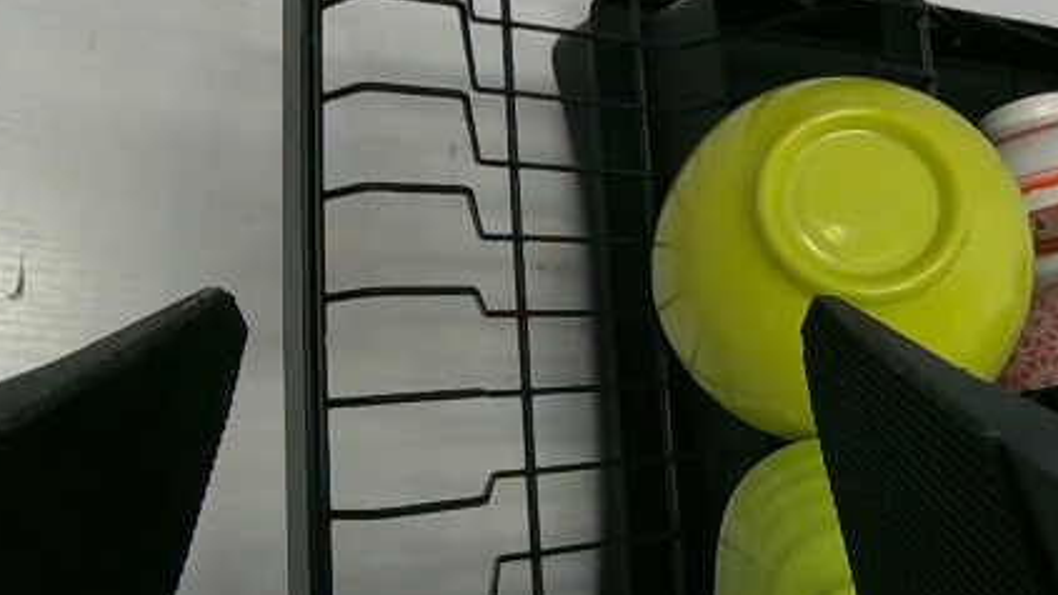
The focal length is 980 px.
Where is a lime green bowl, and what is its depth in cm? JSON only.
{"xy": [846, 188], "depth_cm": 25.1}
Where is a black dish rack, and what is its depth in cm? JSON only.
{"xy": [656, 53], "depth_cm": 37.0}
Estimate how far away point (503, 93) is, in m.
0.390
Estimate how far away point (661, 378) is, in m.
0.378
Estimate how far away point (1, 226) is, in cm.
32.2
